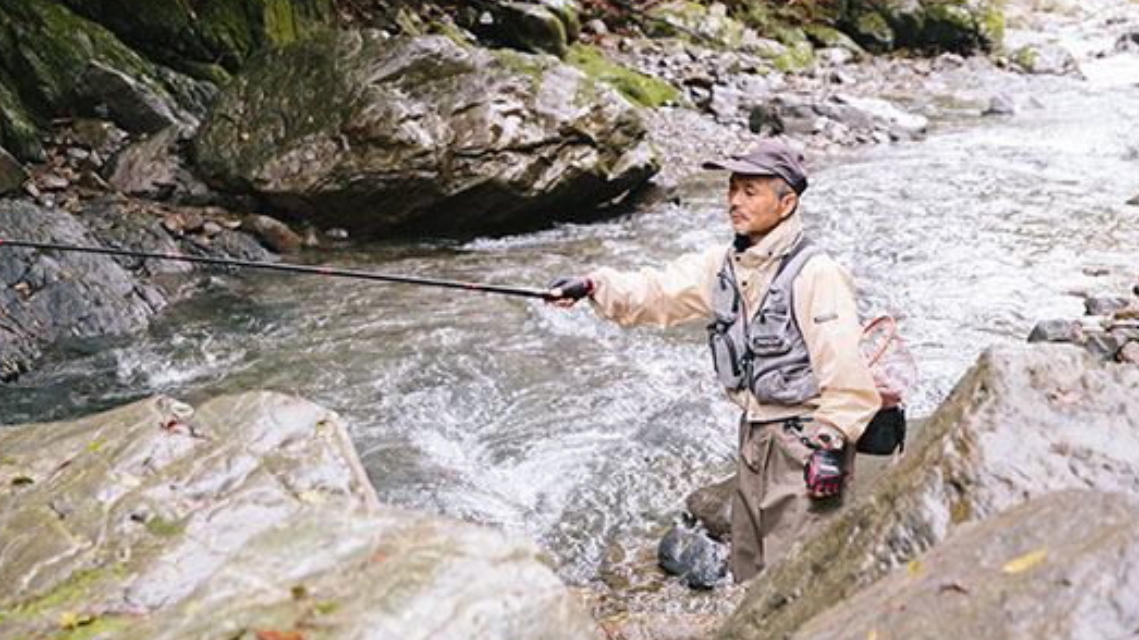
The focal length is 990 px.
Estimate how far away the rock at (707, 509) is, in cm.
413.7
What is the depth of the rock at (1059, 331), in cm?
574.6
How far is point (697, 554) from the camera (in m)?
3.738
